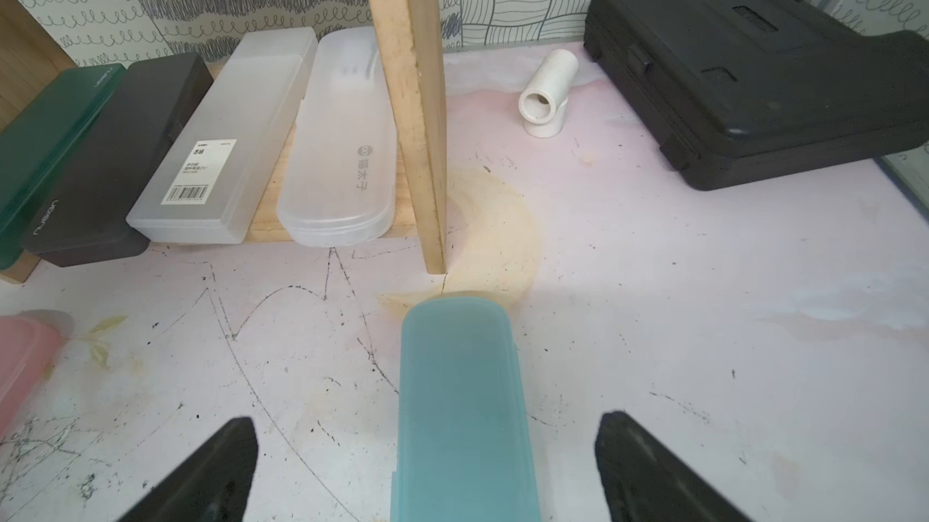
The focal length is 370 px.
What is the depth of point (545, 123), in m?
0.338
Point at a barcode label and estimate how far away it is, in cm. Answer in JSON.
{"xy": [222, 144], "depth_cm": 26.3}
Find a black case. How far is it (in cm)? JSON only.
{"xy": [121, 161], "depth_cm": 26.6}
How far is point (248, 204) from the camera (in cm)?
24.7
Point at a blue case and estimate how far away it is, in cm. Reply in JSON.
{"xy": [462, 415], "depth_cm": 21.4}
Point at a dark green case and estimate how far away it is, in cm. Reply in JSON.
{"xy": [14, 172], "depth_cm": 27.4}
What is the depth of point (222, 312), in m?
0.292
